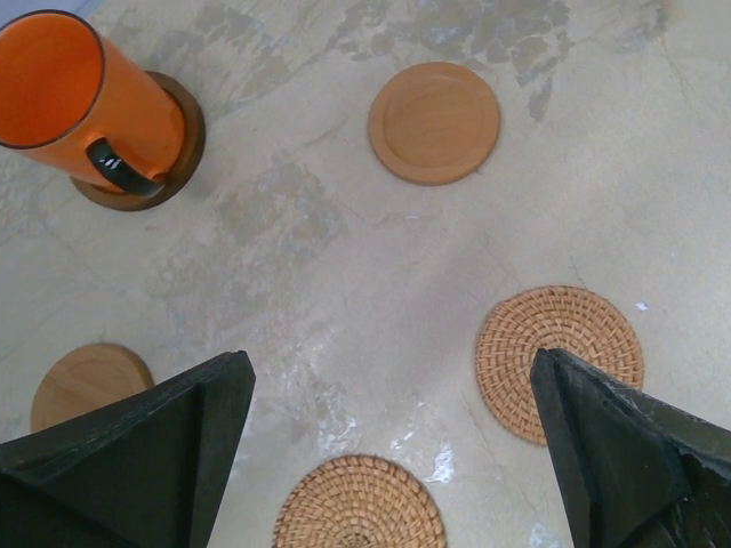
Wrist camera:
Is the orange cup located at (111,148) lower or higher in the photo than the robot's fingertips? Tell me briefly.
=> The orange cup located at (111,148) is higher in the photo.
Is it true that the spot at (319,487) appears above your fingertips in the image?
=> No.
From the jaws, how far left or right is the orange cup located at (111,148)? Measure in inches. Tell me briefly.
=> About 6.7 inches left, I think.
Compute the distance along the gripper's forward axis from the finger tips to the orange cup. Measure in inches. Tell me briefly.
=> Around 6.4 inches to go.
